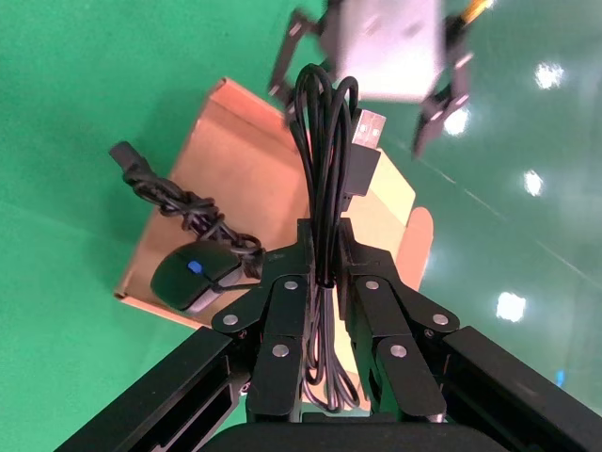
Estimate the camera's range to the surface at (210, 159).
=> Around 442 mm.
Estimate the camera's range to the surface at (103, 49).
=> Around 401 mm.
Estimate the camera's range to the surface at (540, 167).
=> Around 836 mm.
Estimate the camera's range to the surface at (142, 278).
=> Around 400 mm.
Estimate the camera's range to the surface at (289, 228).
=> Around 488 mm.
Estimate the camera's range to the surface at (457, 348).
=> Around 91 mm.
